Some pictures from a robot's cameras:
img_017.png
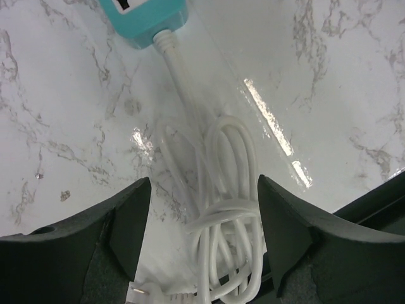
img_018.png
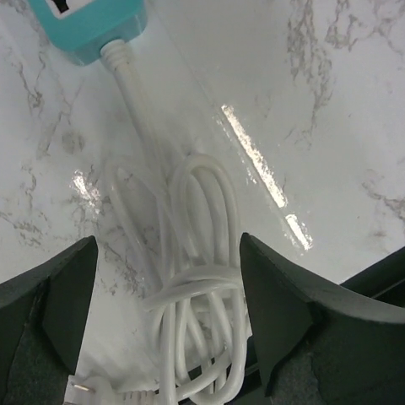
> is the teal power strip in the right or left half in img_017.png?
left
